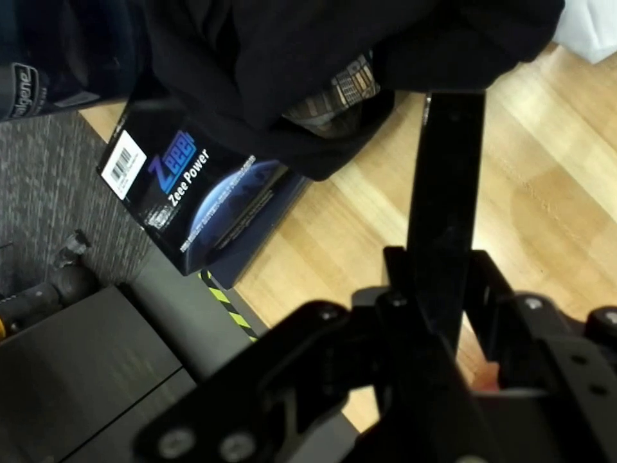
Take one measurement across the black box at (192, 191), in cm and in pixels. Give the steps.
Actual span ≈ 15.4 cm
Edge pixels: (112, 138), (265, 240)
Span in pixels = √((265 − 112)² + (240 − 138)²) = 184 px
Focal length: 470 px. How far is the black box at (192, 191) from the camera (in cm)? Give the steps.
Depth = focal length × actual span / span in pixels = 470 × 15.4 / 184 = 39.3 cm
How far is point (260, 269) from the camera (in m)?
0.454
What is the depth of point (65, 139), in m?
2.319
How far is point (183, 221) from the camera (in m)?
0.393
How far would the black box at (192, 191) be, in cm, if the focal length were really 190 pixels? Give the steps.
Depth = focal length × actual span / span in pixels = 190 × 15.4 / 184 = 15.9 cm
